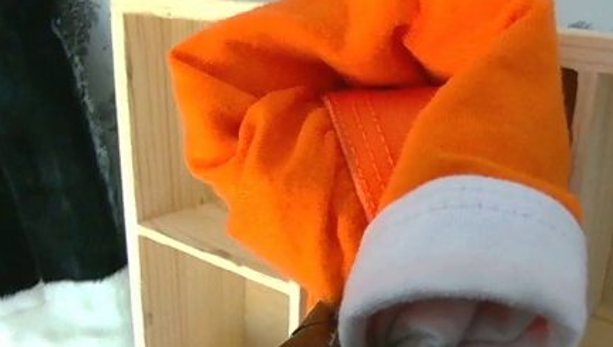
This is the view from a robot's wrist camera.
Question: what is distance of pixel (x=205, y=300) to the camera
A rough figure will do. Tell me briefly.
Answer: 26 centimeters.

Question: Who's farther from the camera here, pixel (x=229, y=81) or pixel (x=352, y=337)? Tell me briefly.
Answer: Farther: pixel (x=229, y=81)

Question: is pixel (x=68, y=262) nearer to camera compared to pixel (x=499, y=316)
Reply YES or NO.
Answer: NO

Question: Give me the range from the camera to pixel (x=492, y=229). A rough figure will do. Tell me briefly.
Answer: Around 8 centimeters.

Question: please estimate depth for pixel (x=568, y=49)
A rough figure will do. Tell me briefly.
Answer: Close to 12 centimeters.

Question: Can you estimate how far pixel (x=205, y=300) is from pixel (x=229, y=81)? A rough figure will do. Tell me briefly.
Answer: Roughly 16 centimeters in a straight line.

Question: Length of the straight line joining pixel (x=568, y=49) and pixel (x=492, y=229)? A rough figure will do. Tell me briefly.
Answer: About 5 centimeters apart.

